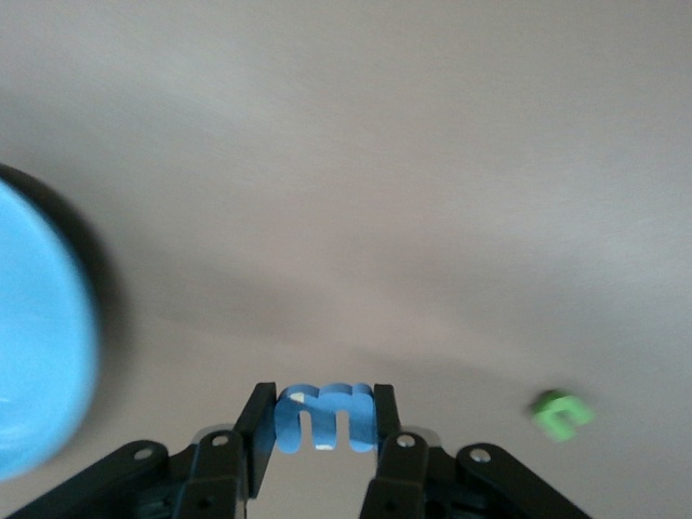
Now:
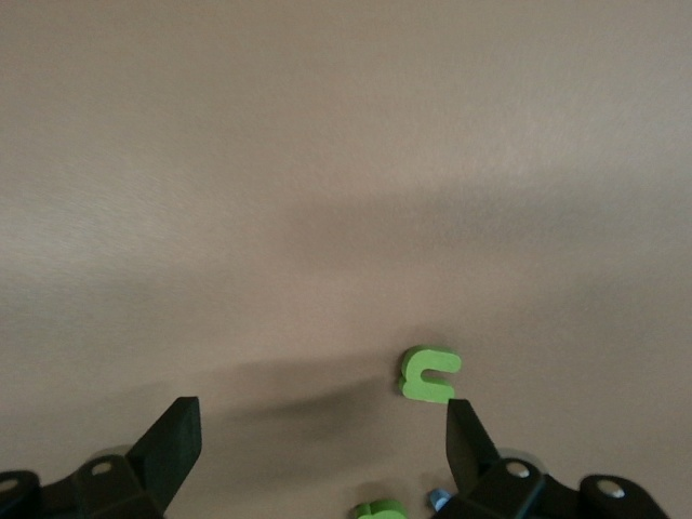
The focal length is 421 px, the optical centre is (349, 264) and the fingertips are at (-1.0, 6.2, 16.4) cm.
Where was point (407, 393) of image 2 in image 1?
[538, 420]
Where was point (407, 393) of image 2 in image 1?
[538, 420]
